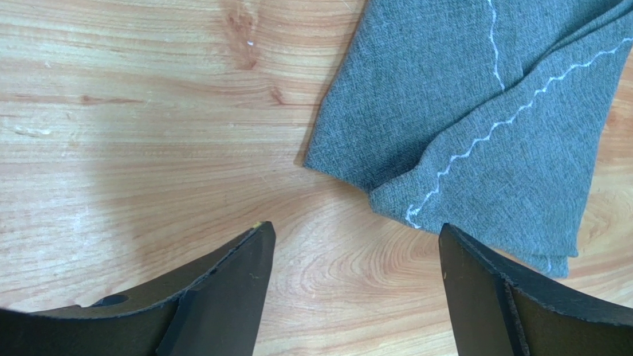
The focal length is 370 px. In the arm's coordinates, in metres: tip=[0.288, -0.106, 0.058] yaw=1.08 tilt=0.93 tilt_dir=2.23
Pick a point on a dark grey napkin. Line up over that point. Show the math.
Dark grey napkin: at (468, 99)
Where the gripper would land: (309, 218)
Gap right in the picture ≈ 0.108 m
Gap up in the picture ≈ 0.071 m
Picture right, in the arm's axes = (cos(yaw), sin(yaw)) = (cos(1.08), sin(1.08)) = (0.471, 0.882)
Picture up, in the arm's axes = (-sin(yaw), cos(yaw)) = (-0.882, 0.471)
Move = gap right × picture right + gap up × picture up = 0.108 × (0.471, 0.882) + 0.071 × (-0.882, 0.471) = (-0.012, 0.129) m
New position = tip + move = (0.288, -0.106) + (-0.012, 0.129) = (0.276, 0.023) m
Distance to move = √((-0.012)² + 0.129²) = 0.130 m
Already lined up (within 0.02 m)? 0.130 ≥ 0.02, so no
